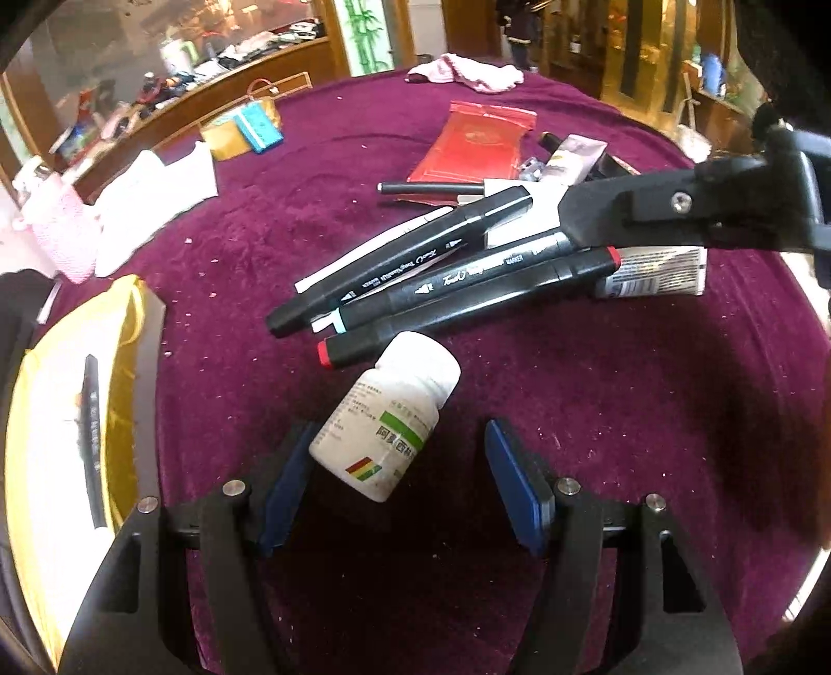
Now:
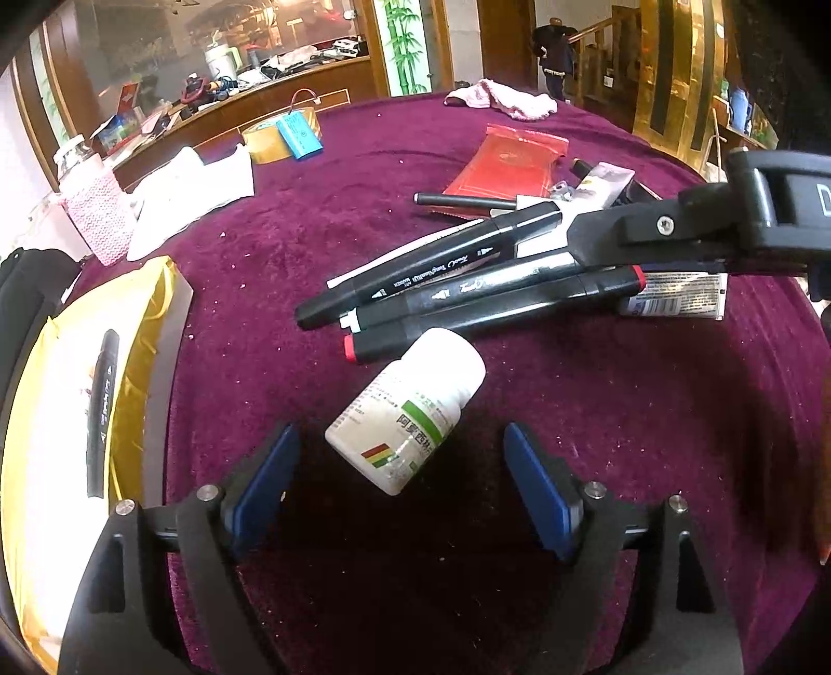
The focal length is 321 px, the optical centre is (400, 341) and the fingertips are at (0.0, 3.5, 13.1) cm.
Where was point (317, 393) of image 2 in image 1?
[297, 402]
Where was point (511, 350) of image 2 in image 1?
[487, 343]
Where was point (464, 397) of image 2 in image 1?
[441, 399]
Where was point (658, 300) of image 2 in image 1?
[635, 281]
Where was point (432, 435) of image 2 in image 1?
[412, 443]
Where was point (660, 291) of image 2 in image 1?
[638, 272]
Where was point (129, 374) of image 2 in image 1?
[112, 405]
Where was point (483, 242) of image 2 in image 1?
[452, 234]
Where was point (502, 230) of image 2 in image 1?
[470, 220]
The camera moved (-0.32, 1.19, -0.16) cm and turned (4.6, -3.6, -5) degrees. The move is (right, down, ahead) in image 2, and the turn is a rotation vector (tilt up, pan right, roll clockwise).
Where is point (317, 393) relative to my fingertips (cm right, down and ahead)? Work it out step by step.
Match in image 1: (297, 402)
Lens distortion: small
Without the rotation = (297, 402) rotated by (-4.6, 3.6, 5) degrees = (311, 419)
Shift in y = 419 - 393 = 26 px
Pixels from centre = 419 - 341 = 78 px
Depth = (focal length * move down - pixels from centre * move ahead) / shift = (321 * 1.19 - 78 * (-0.16)) / 26 = (381.99 - (-12.48)) / 26 = 394.47 / 26 = 15.2 cm
Right of the camera ≈ -4.1 cm
Down from the camera ≈ 2.6 cm
Offset = (right, down, depth) - fingertips = (-4.1, 2.6, 15.2) - (0.0, 3.5, 13.1) = (-4.1, -0.9, 2.1) cm
If I closed now, would that point be between the fingertips? no
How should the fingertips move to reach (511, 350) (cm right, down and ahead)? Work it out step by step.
Match in image 1: (487, 343)
Lens distortion: small
Without the rotation = (487, 343) rotated by (-4.6, 3.6, 5) degrees = (508, 378)
Shift in y = 378 - 350 = 28 px
Pixels from centre = 378 - 341 = 37 px
Depth = (focal length * move down - pixels from centre * move ahead) / shift = (321 * 1.19 - 37 * (-0.16)) / 28 = (381.99 - (-5.92)) / 28 = 387.91 / 28 = 13.9 cm
Right of the camera ≈ 5.0 cm
Down from the camera ≈ 0.4 cm
Offset = (right, down, depth) - fingertips = (5.0, 0.4, 13.9) - (0.0, 3.5, 13.1) = (5.0, -3.1, 0.8) cm
If I closed now, would that point be between the fingertips? no
